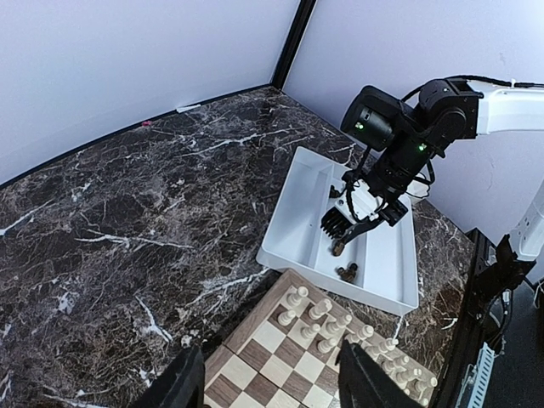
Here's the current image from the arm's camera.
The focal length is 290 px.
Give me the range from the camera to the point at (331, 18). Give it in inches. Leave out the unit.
26.3
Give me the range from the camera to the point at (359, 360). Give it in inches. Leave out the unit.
3.0
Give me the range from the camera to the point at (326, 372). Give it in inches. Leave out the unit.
12.0
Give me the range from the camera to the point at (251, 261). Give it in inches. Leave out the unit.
16.2
